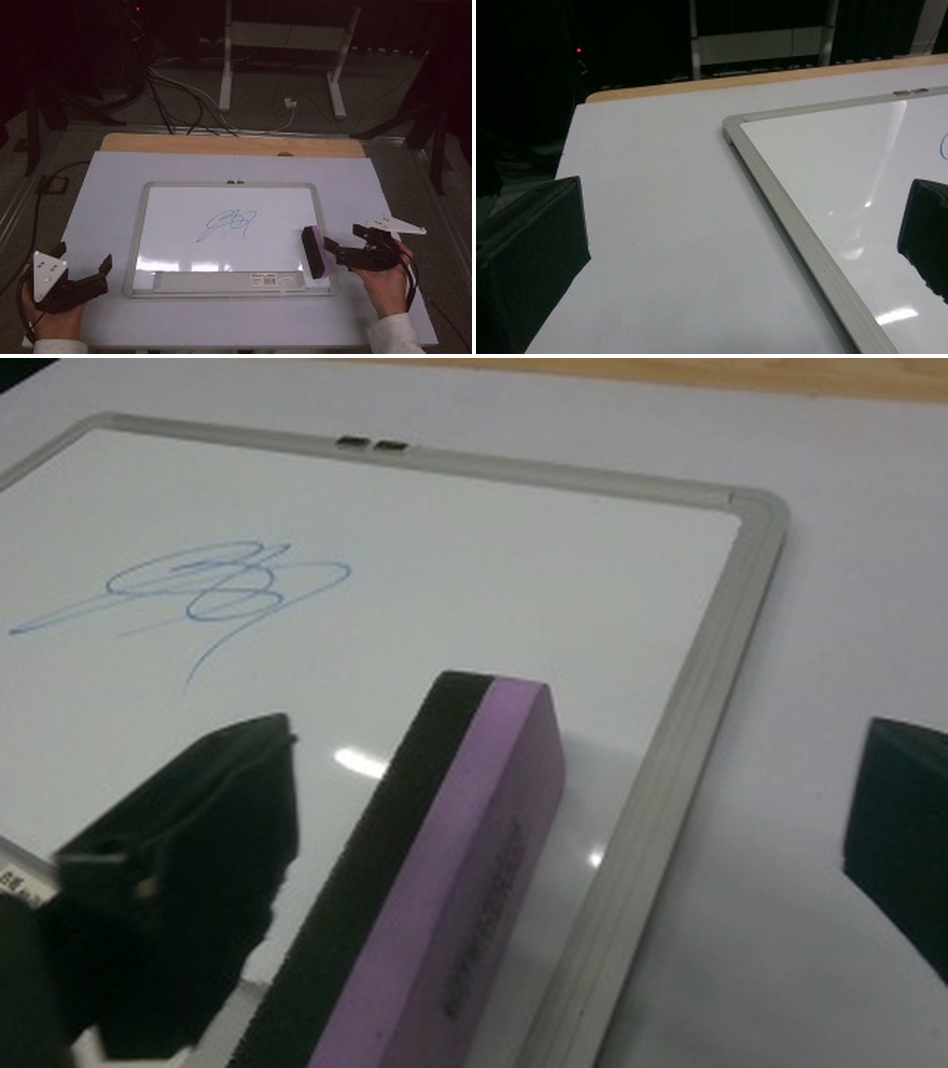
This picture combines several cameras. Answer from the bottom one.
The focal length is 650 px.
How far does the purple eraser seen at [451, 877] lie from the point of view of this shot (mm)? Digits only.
134
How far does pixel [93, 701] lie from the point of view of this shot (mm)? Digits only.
267
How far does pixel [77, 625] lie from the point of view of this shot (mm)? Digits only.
301
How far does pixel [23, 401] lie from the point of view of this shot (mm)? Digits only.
528
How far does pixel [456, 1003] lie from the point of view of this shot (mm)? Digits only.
146
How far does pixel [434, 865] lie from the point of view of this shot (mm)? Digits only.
136
